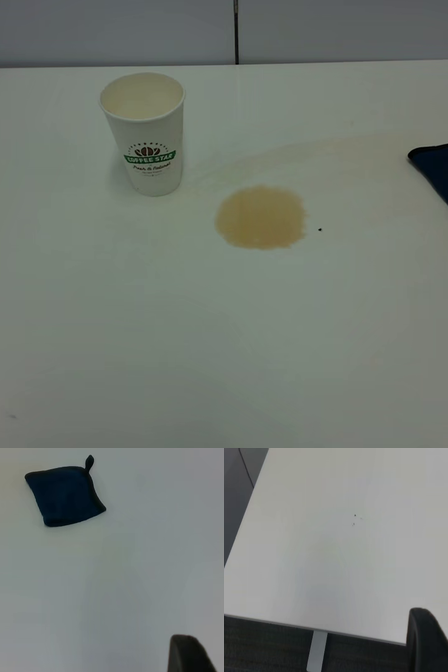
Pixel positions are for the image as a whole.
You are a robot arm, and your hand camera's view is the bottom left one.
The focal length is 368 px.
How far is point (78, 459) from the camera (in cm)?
66.8
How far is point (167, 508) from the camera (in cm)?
60.6
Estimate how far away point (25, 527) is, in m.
0.587
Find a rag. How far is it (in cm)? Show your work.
Position in the image: (64, 496)
Opposite edges: (36, 502), (93, 486)
Size in pixels = √((93 − 36)² + (502 − 486)²) = 59 px
True size ≈ 10.1 cm
Depth = focal length × true size / size in pixels = 368 × 10.1 / 59 = 63.0 cm
